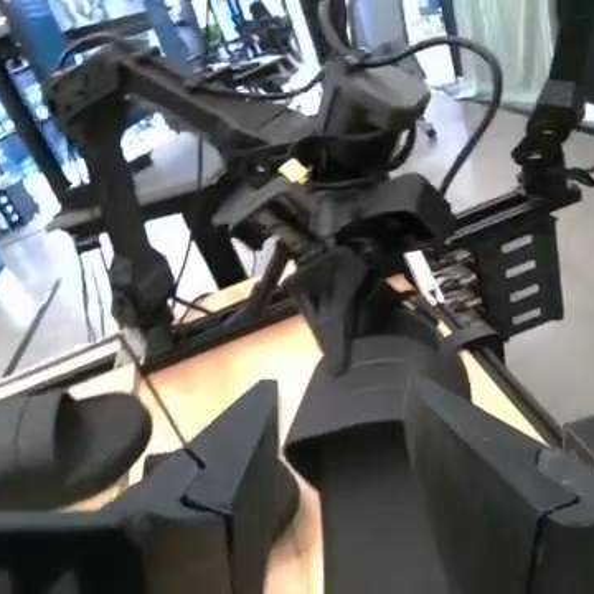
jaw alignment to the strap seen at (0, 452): left by 21.3 cm, down by 17.0 cm
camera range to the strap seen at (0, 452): 37.0 cm
